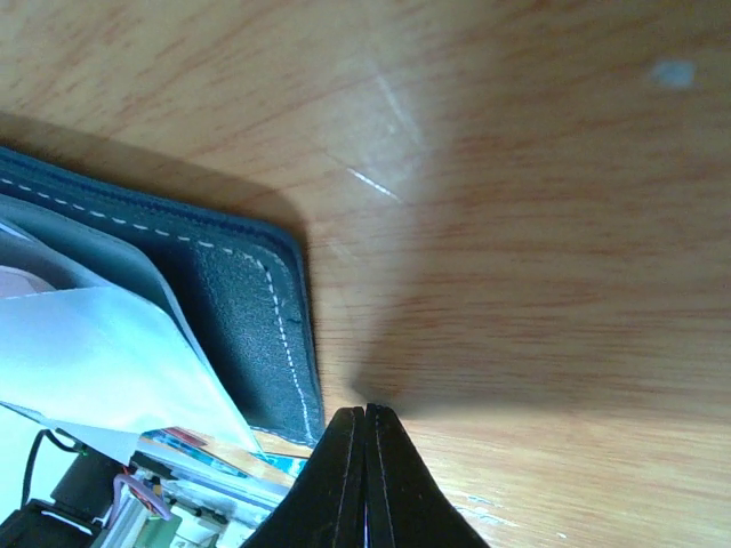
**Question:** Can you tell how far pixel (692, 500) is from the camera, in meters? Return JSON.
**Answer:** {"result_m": 0.078}

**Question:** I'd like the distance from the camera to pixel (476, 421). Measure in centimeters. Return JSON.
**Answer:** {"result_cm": 8.3}

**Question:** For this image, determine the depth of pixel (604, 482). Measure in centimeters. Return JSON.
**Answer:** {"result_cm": 8.5}

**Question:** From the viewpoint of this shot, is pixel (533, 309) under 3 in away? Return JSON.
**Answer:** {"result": true}

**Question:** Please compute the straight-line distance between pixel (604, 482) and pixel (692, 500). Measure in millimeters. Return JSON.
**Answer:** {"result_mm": 13}

